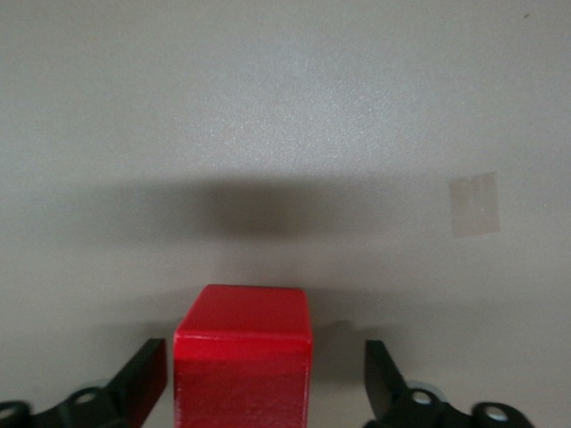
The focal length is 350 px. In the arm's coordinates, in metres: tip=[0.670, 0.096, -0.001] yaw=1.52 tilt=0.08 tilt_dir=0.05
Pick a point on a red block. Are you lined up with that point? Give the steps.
Red block: at (244, 341)
Going straight down, the gripper lands at: (266, 348)
Gap right in the picture ≈ -0.004 m
Gap up in the picture ≈ 0.027 m
Picture right, in the arm's axes = (cos(yaw), sin(yaw)) = (cos(1.52), sin(1.52)) = (0.051, 0.999)
Picture up, in the arm's axes = (-sin(yaw), cos(yaw)) = (-0.999, 0.051)
Move = gap right · picture right + gap up · picture up = -0.004 · (0.051, 0.999) + 0.027 · (-0.999, 0.051) = (-0.027, -0.003) m
New position = tip + move = (0.670, 0.096) + (-0.027, -0.003) = (0.643, 0.093) m
Length of the move = √((-0.027)² + (-0.003)²) = 0.027 m
Lined up (within 0.02 m)? 0.027 ≥ 0.02, so no
